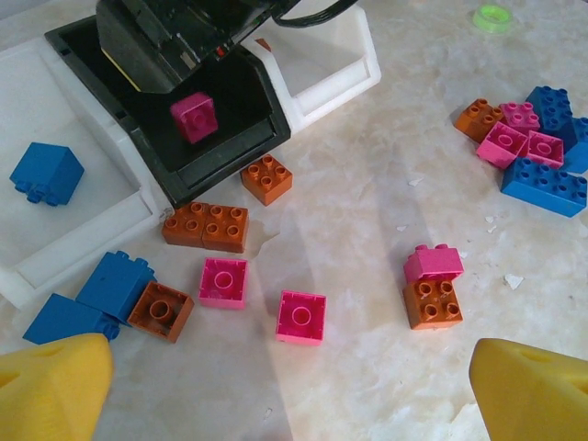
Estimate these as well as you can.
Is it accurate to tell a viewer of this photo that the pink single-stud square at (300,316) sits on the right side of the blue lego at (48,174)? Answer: Yes.
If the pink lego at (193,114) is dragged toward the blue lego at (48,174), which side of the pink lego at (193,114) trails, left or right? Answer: Right.
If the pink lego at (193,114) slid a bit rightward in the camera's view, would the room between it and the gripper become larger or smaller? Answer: Smaller.
